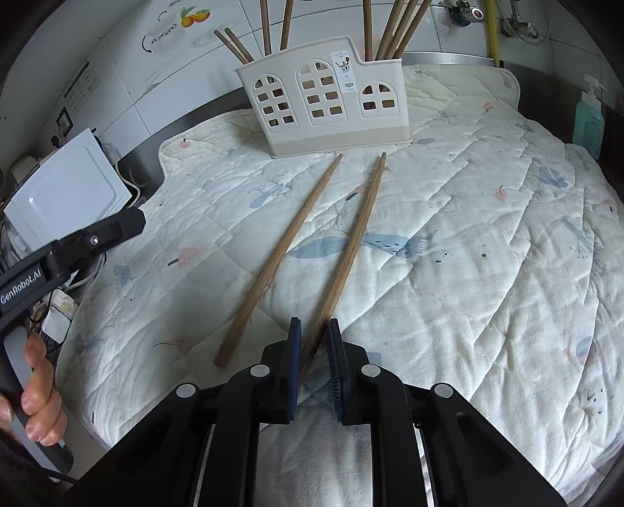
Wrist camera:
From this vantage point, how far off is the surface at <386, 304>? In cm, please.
12.6 centimeters.
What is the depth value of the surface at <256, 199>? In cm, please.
24.1 centimeters.
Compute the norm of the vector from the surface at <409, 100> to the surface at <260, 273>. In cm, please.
39.4 centimeters.
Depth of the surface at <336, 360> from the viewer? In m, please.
0.088 meters.
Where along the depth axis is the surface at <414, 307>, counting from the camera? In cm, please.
12.0 centimeters.
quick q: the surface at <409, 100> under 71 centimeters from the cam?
Yep.
